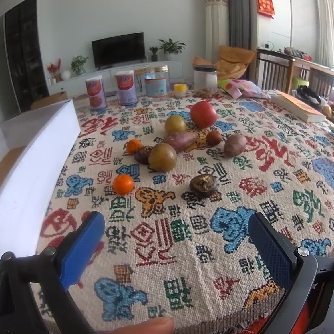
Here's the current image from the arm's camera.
- What width must the gripper clear to close on the red apple @ column 203, row 114 in mm? Tell me briefly.
- 61 mm
- Is the dark wrinkled fruit @ column 203, row 185 more than 19 mm wide, edge to edge?
- yes
- What is the depth value of the dark wrinkled fruit @ column 203, row 185 in mm? Answer in a sentence.
- It's 245 mm away.
- How far from the camera would you say the red apple @ column 203, row 114 is in mm? Answer in a sentence.
- I'd say 390 mm.
